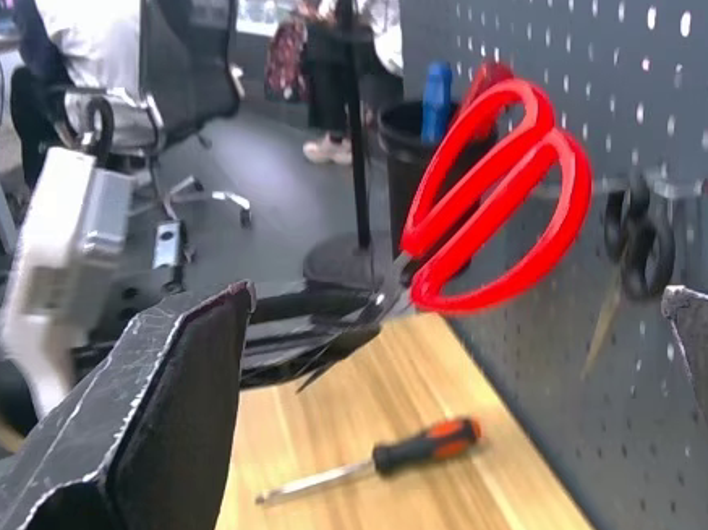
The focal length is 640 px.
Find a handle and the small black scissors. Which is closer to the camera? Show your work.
Handle: at (454, 436), depth ≈ 49.6 cm
Small black scissors: at (637, 234), depth ≈ 30.3 cm
Depths: 30.3 < 49.6
Answer: small black scissors
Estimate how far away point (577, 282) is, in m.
0.42
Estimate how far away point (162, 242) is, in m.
0.29
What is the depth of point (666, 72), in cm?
29.8
